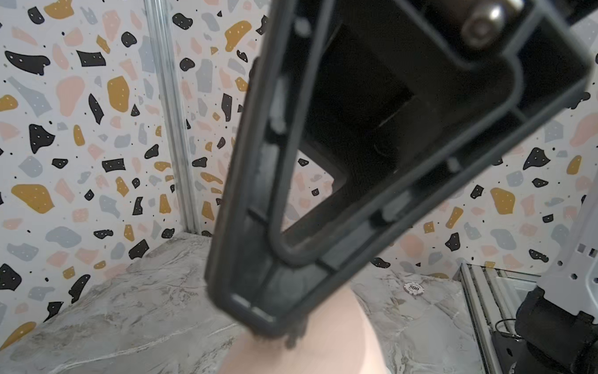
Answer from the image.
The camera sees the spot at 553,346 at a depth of 31.0 cm.
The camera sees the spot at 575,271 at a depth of 29.8 cm.
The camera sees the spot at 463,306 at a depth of 53.5 cm.
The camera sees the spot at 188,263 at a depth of 67.2 cm.
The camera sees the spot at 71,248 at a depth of 57.0 cm.
